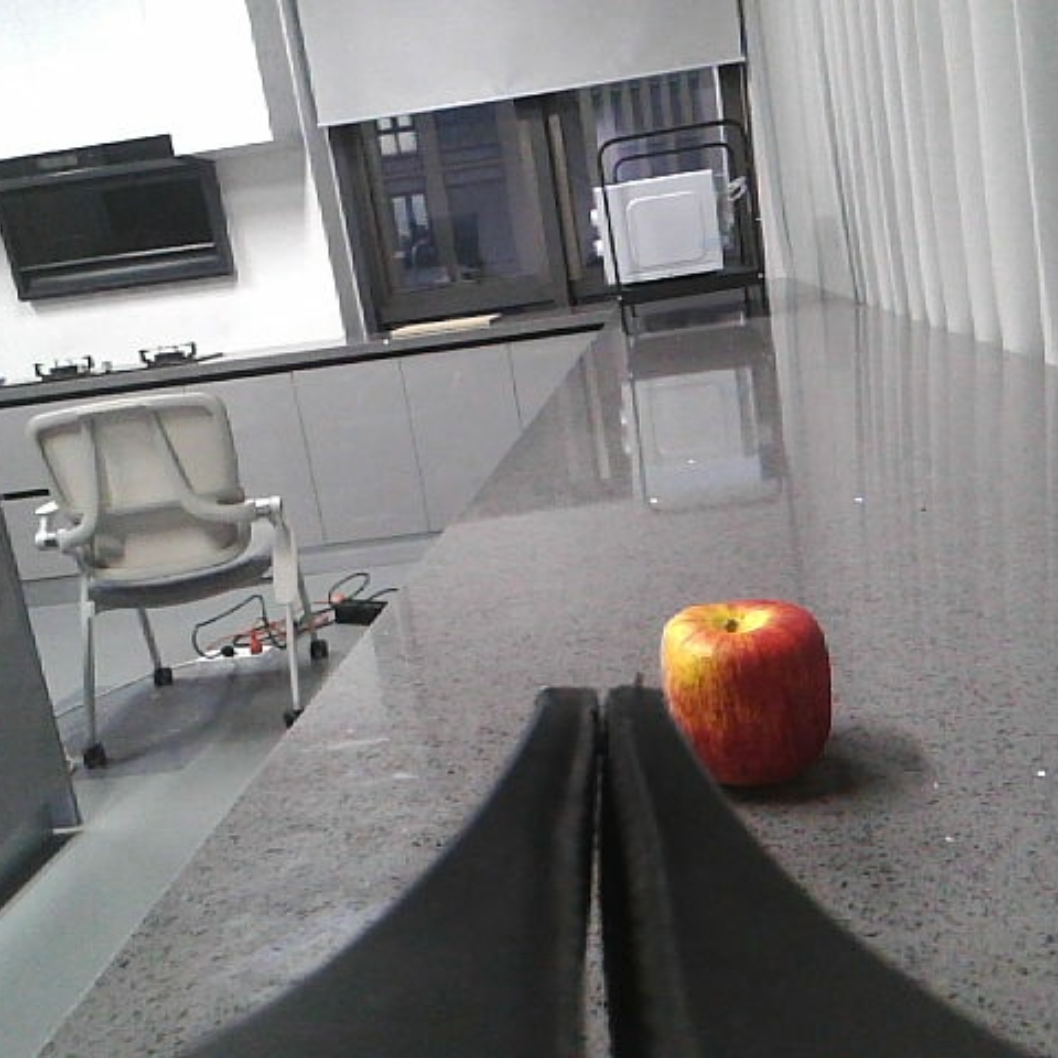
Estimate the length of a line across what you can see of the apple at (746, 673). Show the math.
Physical size ≈ 7.1 cm
Opposite edges: (746, 600), (746, 783)
Size in pixels = 783 - 600 = 183 px
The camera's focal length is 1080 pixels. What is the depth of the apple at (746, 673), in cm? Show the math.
Distance from the camera = focal length × physical size / size in pixels = 1080 × 7.1 / 183 = 41.9 cm
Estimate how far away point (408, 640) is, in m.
0.652
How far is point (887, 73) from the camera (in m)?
1.980
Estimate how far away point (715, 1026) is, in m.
0.067
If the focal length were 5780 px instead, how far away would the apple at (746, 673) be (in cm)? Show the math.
Distance from the camera = focal length × physical size / size in pixels = 5780 × 7.1 / 183 = 224.3 cm
